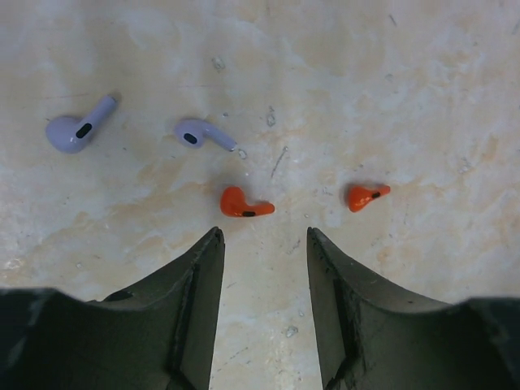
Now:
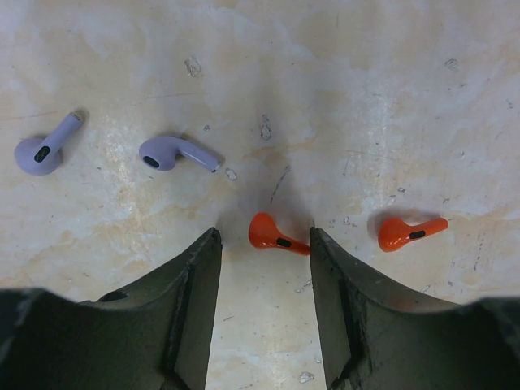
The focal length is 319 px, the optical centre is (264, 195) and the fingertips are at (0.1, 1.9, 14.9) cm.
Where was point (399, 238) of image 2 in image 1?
[360, 203]
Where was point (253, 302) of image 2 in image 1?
[253, 267]
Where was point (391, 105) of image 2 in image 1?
[355, 103]
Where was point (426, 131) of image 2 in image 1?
[375, 123]
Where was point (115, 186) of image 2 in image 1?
[139, 166]
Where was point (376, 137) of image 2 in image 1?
[345, 126]
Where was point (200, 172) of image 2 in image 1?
[218, 152]
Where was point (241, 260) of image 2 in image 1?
[245, 228]
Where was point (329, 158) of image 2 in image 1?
[314, 141]
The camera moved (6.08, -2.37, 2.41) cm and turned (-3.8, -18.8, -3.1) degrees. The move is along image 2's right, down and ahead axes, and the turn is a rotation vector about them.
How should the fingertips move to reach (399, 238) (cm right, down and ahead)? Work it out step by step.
Same point in image 1: (360, 203)
Lens distortion: small
Without the rotation = (360, 203) rotated by (3.8, 18.8, 3.1) degrees = (492, 190)
Parallax in x = 492 − 399 = 93 px
Pixels from centre = 492 − 264 = 228 px
Depth = (focal length × move right − pixels from centre × move ahead) / parallax = (319 × 6.08 − 228 × 2.41) / 93 = (1939.52 − 549.48) / 93 = 1390.04 / 93 = 14.9 cm
Right of the camera = (x − centre x) × depth / focal length = (399 − 264) × 14.9 / 319 = 6.3 cm
Down from the camera = (y − centre y) × depth / focal length = (238 − 195) × 14.9 / 319 = 2.0 cm
Offset = (right, down, depth) − fingertips = (6.3, 2.0, 14.9) − (0.1, 1.9, 14.9) = (6.2, 0.1, 0.0) cm
Would closing now pinch that exact spot? no
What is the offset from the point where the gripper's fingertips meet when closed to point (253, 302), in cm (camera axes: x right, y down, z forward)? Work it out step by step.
Same point in image 1: (253, 267)
Lens distortion: small
Without the rotation = (253, 267) rotated by (3.8, 18.8, 3.1) degrees = (356, 250)
Parallax in x = 356 − 253 = 103 px
Pixels from centre = 356 − 264 = 92 px
Depth = (focal length × move right − pixels from centre × move ahead) / parallax = (319 × 6.08 − 92 × 2.41) / 103 = (1939.52 − 221.72) / 103 = 1717.8 / 103 = 16.7 cm
Right of the camera = (x − centre x) × depth / focal length = (253 − 264) × 16.7 / 319 = -0.6 cm
Down from the camera = (y − centre y) × depth / focal length = (302 − 195) × 16.7 / 319 = 5.6 cm
Offset = (right, down, depth) − fingertips = (-0.6, 5.6, 16.7) − (0.1, 1.9, 14.9) = (-0.7, 3.7, 1.8) cm
Would closing now pinch that exact spot? no
